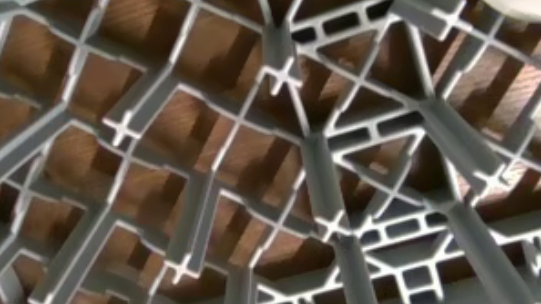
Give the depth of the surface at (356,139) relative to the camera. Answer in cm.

27.0 centimeters.

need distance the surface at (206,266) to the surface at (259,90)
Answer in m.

0.099 meters.

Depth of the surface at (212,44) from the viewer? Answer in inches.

10.6 inches.

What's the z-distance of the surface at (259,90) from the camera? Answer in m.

0.270 meters.

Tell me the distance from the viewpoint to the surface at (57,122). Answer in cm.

25.0 centimeters.

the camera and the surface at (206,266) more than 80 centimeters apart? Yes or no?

No.

